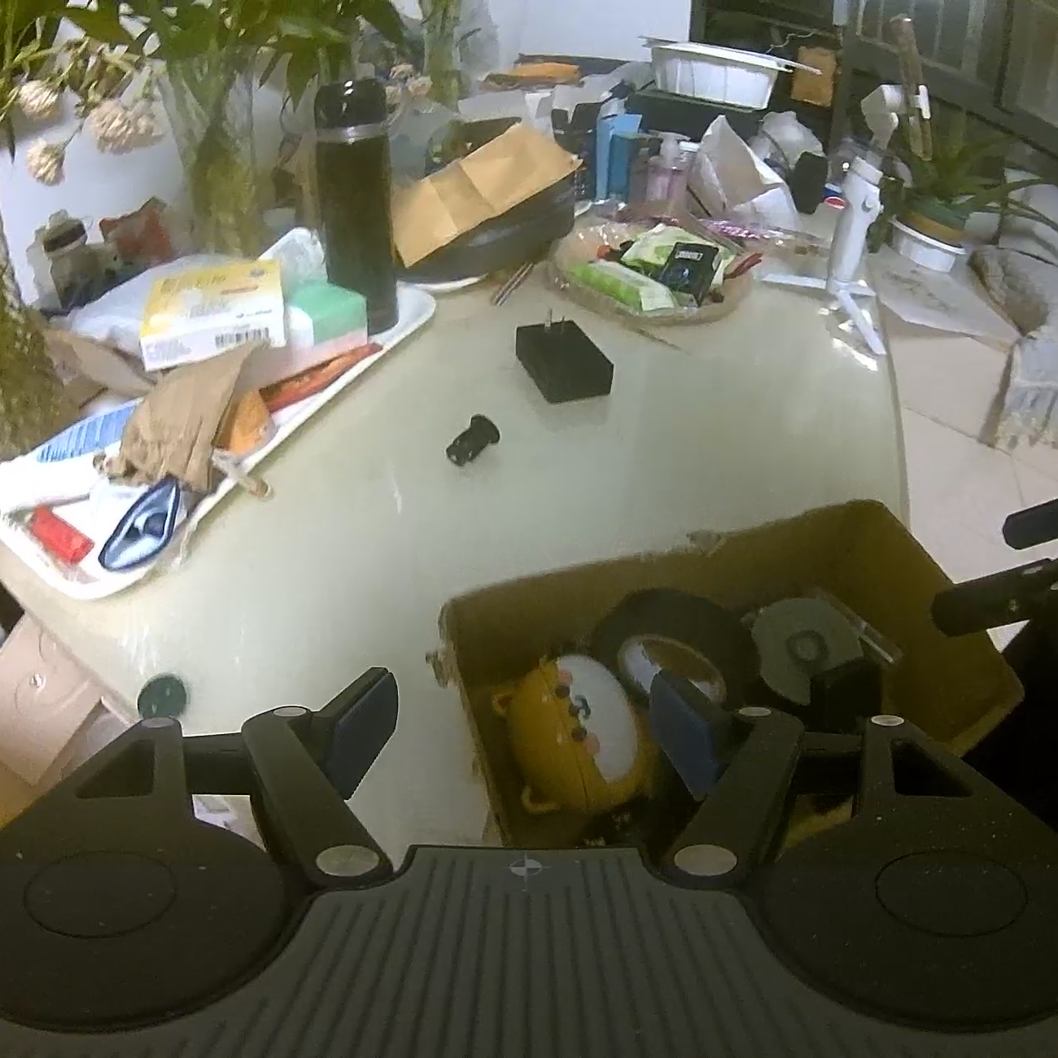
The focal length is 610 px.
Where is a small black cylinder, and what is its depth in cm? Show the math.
Pixel: (471, 440)
Opposite edges: (452, 462), (492, 422)
Span in the image = √((492 − 452)² + (462 − 422)²) = 57 px
Real span ≈ 4.0 cm
Distance from the camera = focal length × real span / span in the image = 610 × 4.0 / 57 = 42.8 cm
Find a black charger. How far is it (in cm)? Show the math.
Pixel: (565, 360)
Opposite edges: (523, 367), (604, 354)
Span in the image = √((604 − 523)² + (367 − 354)²) = 82 px
Real span ≈ 6.6 cm
Distance from the camera = focal length × real span / span in the image = 610 × 6.6 / 82 = 49.1 cm
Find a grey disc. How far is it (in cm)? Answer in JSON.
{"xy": [803, 652], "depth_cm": 25.7}
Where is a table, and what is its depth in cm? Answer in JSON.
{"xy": [693, 440], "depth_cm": 43.6}
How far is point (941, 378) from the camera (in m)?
1.151
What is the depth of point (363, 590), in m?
0.336
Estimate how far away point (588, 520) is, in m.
0.378
